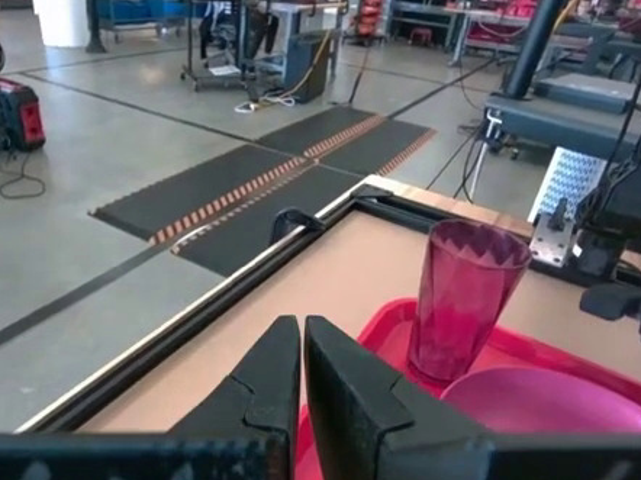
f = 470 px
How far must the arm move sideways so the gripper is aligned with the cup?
17.5 cm right, more or less.
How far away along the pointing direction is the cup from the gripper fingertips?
Roughly 27.3 cm.
